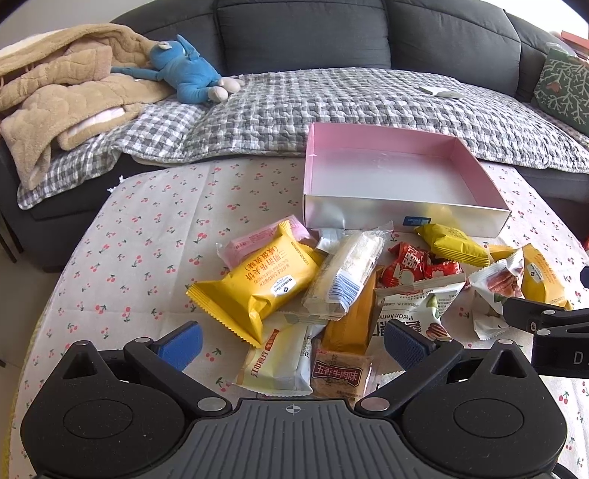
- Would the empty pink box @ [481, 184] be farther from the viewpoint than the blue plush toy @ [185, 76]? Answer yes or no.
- No
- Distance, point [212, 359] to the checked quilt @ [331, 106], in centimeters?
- Approximately 45 centimeters
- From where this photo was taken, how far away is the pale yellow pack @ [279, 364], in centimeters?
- Approximately 18 centimeters
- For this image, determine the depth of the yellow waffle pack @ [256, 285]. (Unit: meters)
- Approximately 0.21 meters
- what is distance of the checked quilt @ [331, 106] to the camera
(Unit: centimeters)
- Approximately 47 centimeters
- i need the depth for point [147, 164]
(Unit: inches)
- Approximately 19 inches
